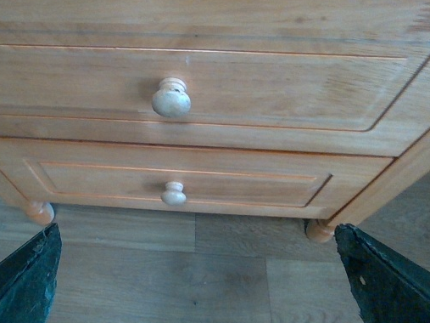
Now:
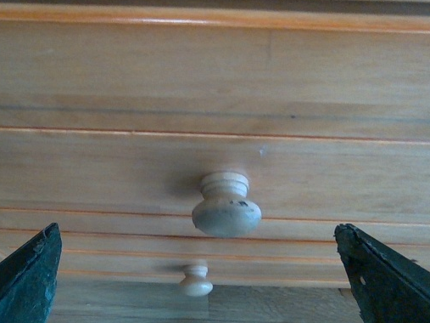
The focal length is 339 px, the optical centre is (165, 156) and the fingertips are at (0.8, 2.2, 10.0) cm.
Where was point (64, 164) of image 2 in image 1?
[80, 73]
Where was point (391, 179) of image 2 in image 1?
[269, 83]
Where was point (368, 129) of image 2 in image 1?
[239, 44]
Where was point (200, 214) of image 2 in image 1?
[154, 98]
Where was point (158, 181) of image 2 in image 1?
[134, 87]
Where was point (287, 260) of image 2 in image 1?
[238, 175]
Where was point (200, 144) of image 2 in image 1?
[153, 56]
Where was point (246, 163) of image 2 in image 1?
[181, 70]
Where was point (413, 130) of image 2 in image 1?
[263, 44]
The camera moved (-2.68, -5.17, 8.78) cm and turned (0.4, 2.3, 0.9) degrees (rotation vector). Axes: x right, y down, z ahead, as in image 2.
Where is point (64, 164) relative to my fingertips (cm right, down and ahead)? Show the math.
Match in image 1: (80, 73)
Lens distortion: small
Without the rotation = (80, 73) rotated by (-0.4, -2.3, -0.9) degrees = (64, 76)
Disparity in y = 76 - 164 = -88 px
Pixels from centre = 76 - 156 = -80 px
Depth = (focal length × move down - pixels from centre × move ahead) / disparity = (339 × (-5.17) - (-80) × 8.78) / (-88) = (-1752.63 - (-702.4)) / (-88) = -1050.23 / (-88) = 11.9 cm
Right of the camera = (x - centre x) × depth / focal length = (64 - 165) × 11.9 / 339 = -3.5 cm
Down from the camera = (y - centre y) × depth / focal length = (164 - 156) × 11.9 / 339 = 0.3 cm
From the fingertips = (right, down, depth) - fingertips = (-3.5, 0.3, 11.9) - (0.8, 2.2, 10.0) = (-4.3, -1.9, 1.9) cm
Between the fingers? no
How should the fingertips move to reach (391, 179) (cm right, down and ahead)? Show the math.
Match in image 1: (269, 83)
Lens distortion: small
Without the rotation = (269, 83) rotated by (-0.4, -2.3, -0.9) degrees = (253, 85)
Disparity in x = 253 - 391 = -138 px
Pixels from centre = 253 - 165 = 88 px
Depth = (focal length × move right - pixels from centre × move ahead) / disparity = (339 × (-2.68) - 88 × 8.78) / (-138) = (-908.52 - 772.64) / (-138) = -1681.16 / (-138) = 12.2 cm
Right of the camera = (x - centre x) × depth / focal length = (391 - 165) × 12.2 / 339 = 8.1 cm
Down from the camera = (y - centre y) × depth / focal length = (179 - 156) × 12.2 / 339 = 0.8 cm
From the fingertips = (right, down, depth) - fingertips = (8.1, 0.8, 12.2) - (0.8, 2.2, 10.0) = (7.3, -1.4, 2.2) cm
Between the fingers? no
